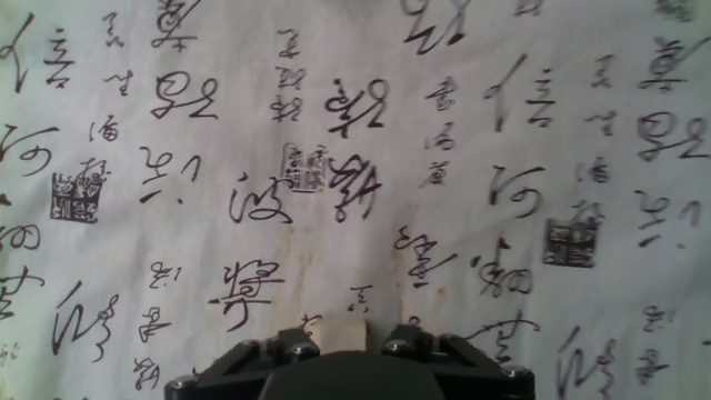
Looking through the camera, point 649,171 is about 31.1 cm away.
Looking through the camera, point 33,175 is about 31.1 cm away.
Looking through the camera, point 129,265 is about 30.8 cm away.
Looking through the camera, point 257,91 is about 31.8 cm away.
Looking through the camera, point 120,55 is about 31.8 cm away.
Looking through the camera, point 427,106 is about 31.7 cm away.
